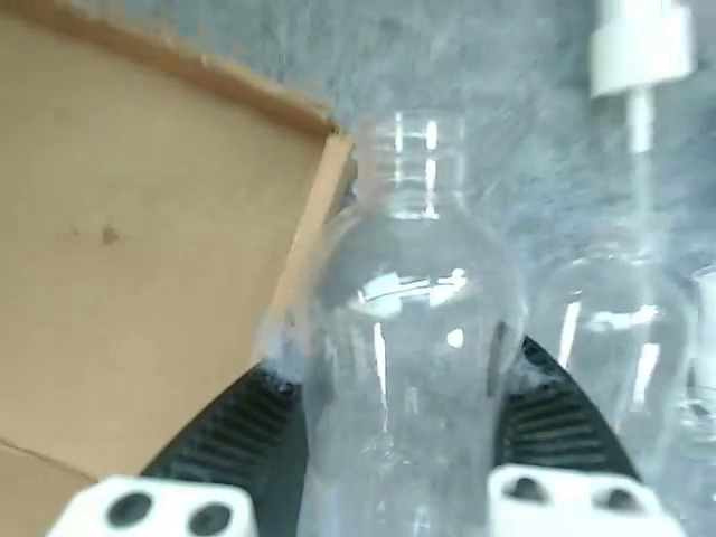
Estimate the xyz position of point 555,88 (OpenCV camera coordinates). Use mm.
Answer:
(57, -52, 147)

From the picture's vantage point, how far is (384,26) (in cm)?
14.7

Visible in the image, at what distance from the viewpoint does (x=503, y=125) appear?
5.91 inches

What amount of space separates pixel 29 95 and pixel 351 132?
0.102 m

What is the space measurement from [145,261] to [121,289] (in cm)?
1.4

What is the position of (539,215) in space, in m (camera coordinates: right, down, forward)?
(0.056, -0.016, 0.155)

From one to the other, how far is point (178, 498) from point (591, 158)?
0.454ft

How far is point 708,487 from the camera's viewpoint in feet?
0.551

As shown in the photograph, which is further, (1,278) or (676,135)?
(1,278)

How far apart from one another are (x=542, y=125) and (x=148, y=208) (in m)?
0.125

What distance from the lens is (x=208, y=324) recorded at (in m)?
0.171

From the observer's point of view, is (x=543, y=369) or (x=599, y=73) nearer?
(x=543, y=369)

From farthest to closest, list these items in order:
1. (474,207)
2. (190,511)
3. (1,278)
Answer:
(1,278) → (474,207) → (190,511)

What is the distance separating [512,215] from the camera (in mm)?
156

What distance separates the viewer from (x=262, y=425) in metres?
0.098

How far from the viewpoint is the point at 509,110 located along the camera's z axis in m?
0.149

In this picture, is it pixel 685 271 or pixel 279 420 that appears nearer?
pixel 279 420

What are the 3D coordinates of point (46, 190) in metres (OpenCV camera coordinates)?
(-0.102, -0.025, 0.166)

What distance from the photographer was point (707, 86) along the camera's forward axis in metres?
0.143

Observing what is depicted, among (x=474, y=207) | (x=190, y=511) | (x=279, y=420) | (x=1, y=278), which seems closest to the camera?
(x=190, y=511)

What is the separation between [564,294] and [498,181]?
0.136ft

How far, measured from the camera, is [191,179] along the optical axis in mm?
160

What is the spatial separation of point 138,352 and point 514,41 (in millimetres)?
156
